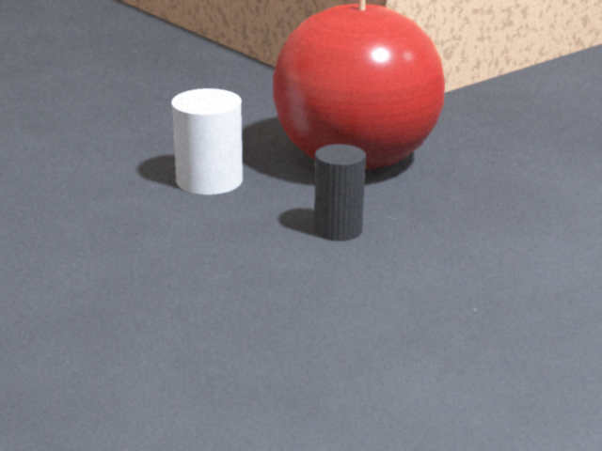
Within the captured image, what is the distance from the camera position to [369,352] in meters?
0.295

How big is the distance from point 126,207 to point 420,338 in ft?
0.439

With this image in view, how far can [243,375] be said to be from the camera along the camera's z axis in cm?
28.5

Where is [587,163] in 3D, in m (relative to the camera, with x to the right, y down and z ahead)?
(0.120, -0.026, 0.416)

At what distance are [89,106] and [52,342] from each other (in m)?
0.194

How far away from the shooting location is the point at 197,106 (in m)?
0.378

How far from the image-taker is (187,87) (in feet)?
1.611

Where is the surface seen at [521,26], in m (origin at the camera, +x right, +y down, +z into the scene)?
(0.113, -0.102, 0.508)

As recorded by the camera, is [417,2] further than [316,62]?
Yes

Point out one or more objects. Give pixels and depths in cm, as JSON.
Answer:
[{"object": "cylinder", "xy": [208, 141], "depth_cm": 37.7}]

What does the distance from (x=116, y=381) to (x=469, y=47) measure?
0.280m

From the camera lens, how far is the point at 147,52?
0.539 m

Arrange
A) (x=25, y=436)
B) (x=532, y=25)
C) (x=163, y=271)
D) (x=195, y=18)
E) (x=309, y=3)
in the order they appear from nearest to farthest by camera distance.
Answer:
(x=25, y=436) < (x=163, y=271) < (x=309, y=3) < (x=532, y=25) < (x=195, y=18)

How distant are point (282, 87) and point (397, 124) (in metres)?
0.047

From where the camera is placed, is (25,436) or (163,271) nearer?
(25,436)

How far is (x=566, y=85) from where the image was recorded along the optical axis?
0.499 metres

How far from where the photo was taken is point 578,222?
37.0 cm

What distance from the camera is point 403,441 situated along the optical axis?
10.26 inches
